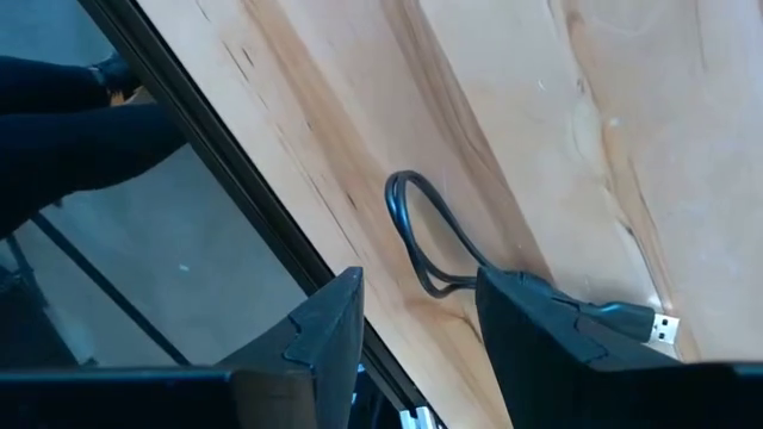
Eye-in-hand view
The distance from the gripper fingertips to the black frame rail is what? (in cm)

The black frame rail is located 11.2 centimetres from the end effector's fingertips.

